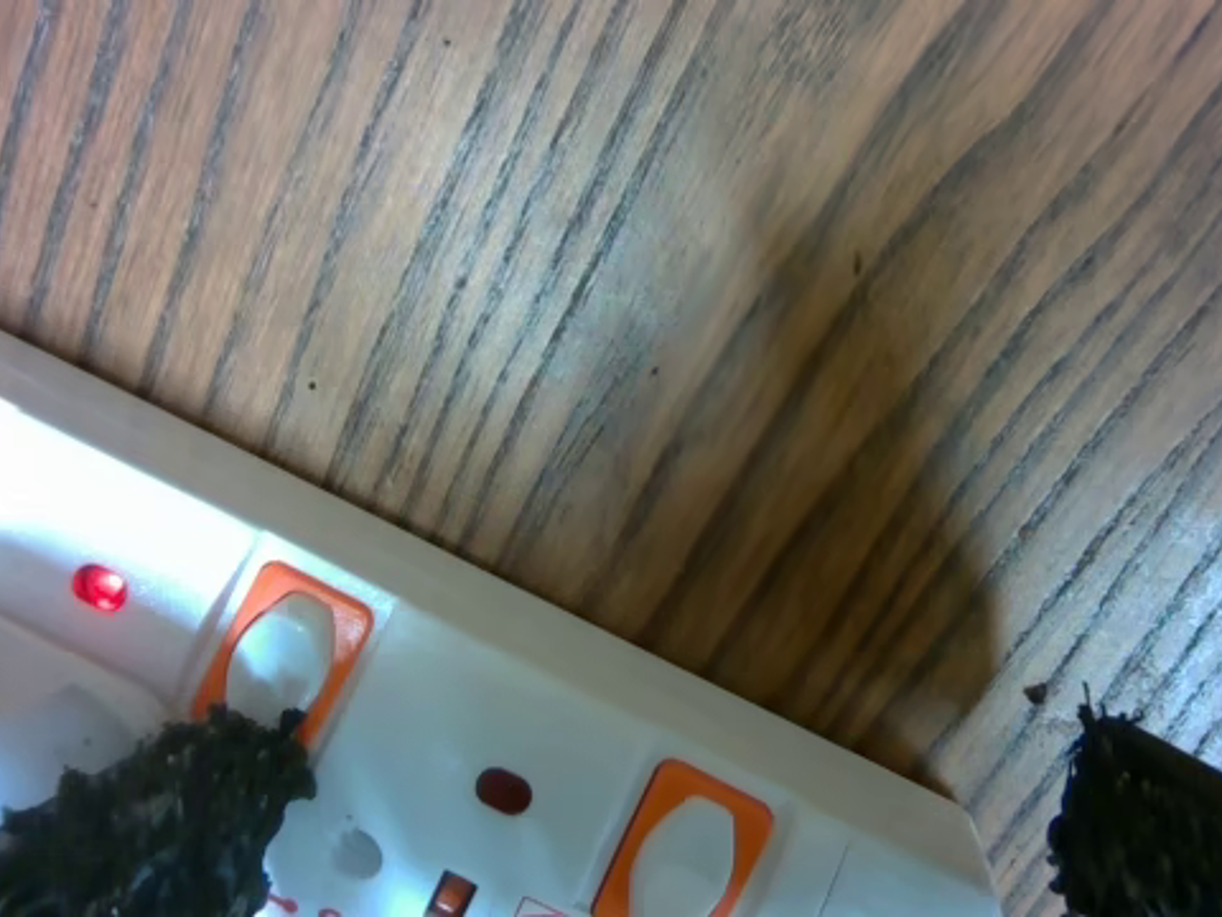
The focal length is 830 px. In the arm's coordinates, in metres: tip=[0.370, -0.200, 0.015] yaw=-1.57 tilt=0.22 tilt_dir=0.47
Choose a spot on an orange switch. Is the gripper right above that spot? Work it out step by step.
Orange switch: at (693, 844)
Where the gripper would land: (683, 720)
Gap right in the picture: about 0.001 m
Gap up in the picture: about -0.013 m
Picture right, in the arm's axes = (cos(yaw), sin(yaw)) = (cos(-1.57), sin(-1.57)) = (0.001, -1.000)
Picture up, in the arm's axes = (-sin(yaw), cos(yaw)) = (1.000, 0.001)
Move = gap right * picture right + gap up * picture up = 0.001 * (0.001, -1.000) + (-0.013) * (1.000, 0.001) = (-0.013, -0.001) m
Goal = tip + move = (0.370, -0.200) + (-0.013, -0.001) = (0.357, -0.201) m
Length of the move = sqrt((-0.013)^2 + (-0.001)^2) = 0.013 m
Lined up (within 0.02 m)? 0.013 < 0.02, so yes
